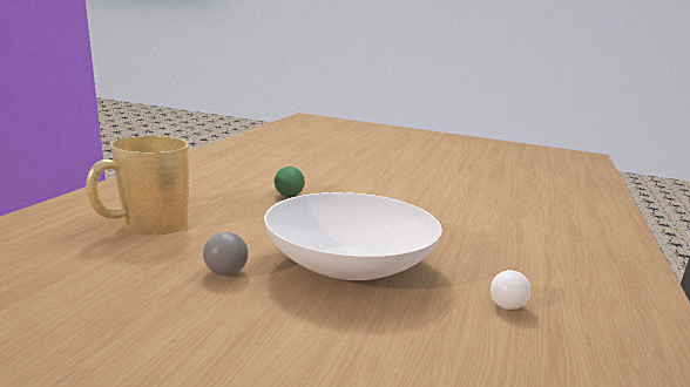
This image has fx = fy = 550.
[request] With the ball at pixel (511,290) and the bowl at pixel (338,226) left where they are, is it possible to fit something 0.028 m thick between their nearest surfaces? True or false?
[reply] True
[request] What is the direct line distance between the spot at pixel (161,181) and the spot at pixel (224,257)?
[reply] 0.132 m
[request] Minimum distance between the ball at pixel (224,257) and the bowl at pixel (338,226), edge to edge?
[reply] 0.022 m
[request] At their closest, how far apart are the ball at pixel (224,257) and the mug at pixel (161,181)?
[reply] 0.093 m
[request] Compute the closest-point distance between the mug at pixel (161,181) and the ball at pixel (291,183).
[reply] 0.128 m
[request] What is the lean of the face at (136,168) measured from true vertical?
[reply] 2 deg
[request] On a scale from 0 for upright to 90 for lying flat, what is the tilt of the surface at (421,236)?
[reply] 42 deg
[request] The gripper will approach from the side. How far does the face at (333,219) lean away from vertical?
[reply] 48 deg
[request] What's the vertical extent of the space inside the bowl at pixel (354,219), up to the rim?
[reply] 0.045 m
